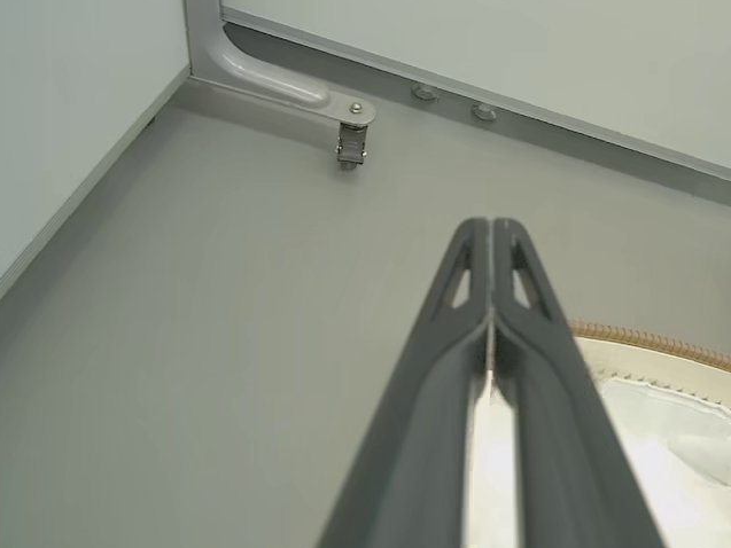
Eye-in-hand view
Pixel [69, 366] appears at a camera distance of 52.7 cm.
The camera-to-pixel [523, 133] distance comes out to 79.7 cm.
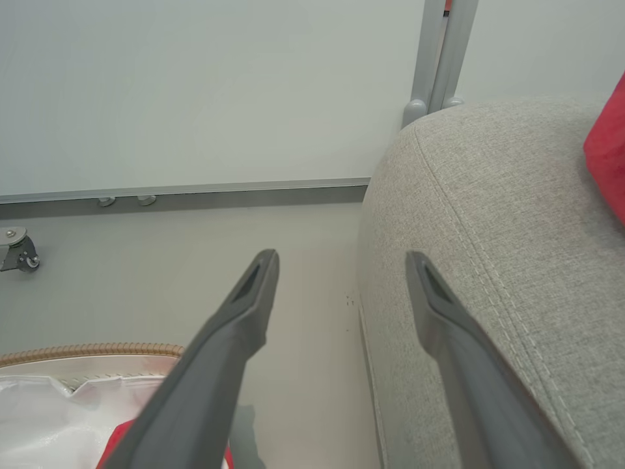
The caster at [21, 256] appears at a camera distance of 58.7 cm.
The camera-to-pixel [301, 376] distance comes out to 45.2 cm.
